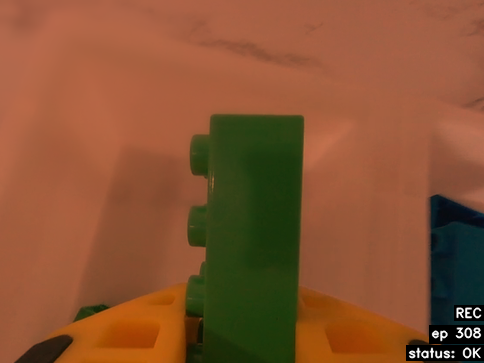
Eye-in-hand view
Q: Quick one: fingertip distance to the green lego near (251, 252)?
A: 3.4 cm
